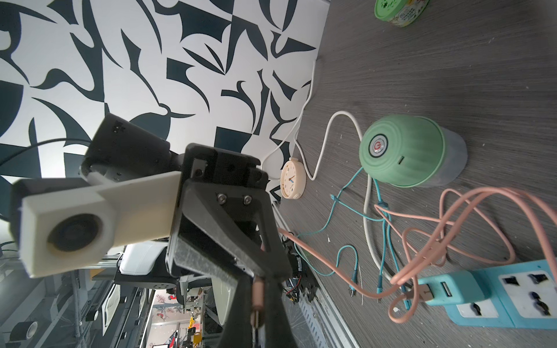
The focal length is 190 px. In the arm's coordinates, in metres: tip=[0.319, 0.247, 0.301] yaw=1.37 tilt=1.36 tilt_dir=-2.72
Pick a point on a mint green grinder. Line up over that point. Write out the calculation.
Mint green grinder: pixel (412, 154)
Spot straight below the gripper: (555, 286)
Offset right in the image ~ -0.020 m
Offset up in the image ~ 0.122 m
Image right, in the arm's axes = (cos(yaw), sin(yaw)) = (cos(1.37), sin(1.37)) = (0.199, 0.980)
Image up, in the arm's axes = (-sin(yaw), cos(yaw)) = (-0.980, 0.199)
Move = offset right * image right + offset up * image up = -0.020 * (0.199, 0.980) + 0.122 * (-0.980, 0.199) = (-0.124, 0.005) m
Target = tip + move = (0.319, 0.247) + (-0.124, 0.005) = (0.195, 0.252) m
Length of the move = sqrt((-0.124)**2 + 0.005**2) = 0.124 m
Lined up before moving (within 0.02 m)? 0.124 >= 0.02, so no
